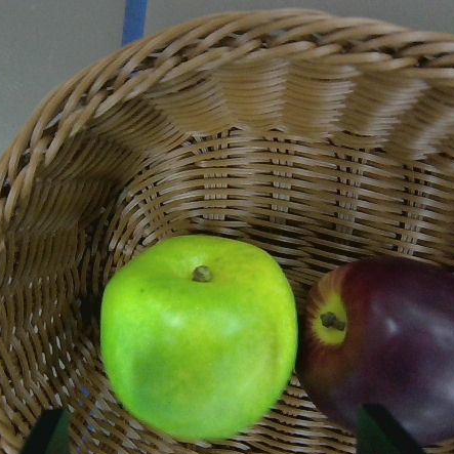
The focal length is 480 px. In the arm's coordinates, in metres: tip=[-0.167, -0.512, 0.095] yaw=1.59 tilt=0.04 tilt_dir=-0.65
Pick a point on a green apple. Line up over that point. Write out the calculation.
Green apple: at (173, 379)
Spot straight below the gripper: (201, 331)
Error right in the picture ≈ -0.013 m
Error up in the picture ≈ 0.004 m
Picture right, in the arm's axes = (cos(yaw), sin(yaw)) = (cos(1.59), sin(1.59)) = (-0.019, 1.000)
Picture up, in the arm's axes = (-sin(yaw), cos(yaw)) = (-1.000, -0.019)
Move = error right × picture right + error up × picture up = -0.013 × (-0.019, 1.000) + 0.004 × (-1.000, -0.019) = (-0.004, -0.013) m
Target = tip + move = (-0.167, -0.512) + (-0.004, -0.013) = (-0.171, -0.525) m
Distance to move = √((-0.004)² + (-0.013)²) = 0.014 m
Lined up to begin with (within 0.02 m)? 0.014 < 0.02, so yes
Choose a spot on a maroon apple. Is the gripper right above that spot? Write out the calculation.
Maroon apple: at (399, 335)
Spot straight below the gripper: (201, 331)
Error right in the picture ≈ 0.074 m
Error up in the picture ≈ 0.018 m
Picture right, in the arm's axes = (cos(yaw), sin(yaw)) = (cos(1.59), sin(1.59)) = (-0.019, 1.000)
Picture up, in the arm's axes = (-sin(yaw), cos(yaw)) = (-1.000, -0.019)
Move = error right × picture right + error up × picture up = 0.074 × (-0.019, 1.000) + 0.018 × (-1.000, -0.019) = (-0.019, 0.074) m
Target = tip + move = (-0.167, -0.512) + (-0.019, 0.074) = (-0.186, -0.438) m
Distance to move = √((-0.019)² + 0.074²) = 0.076 m
Lined up (within 0.02 m)? 0.076 ≥ 0.02, so no
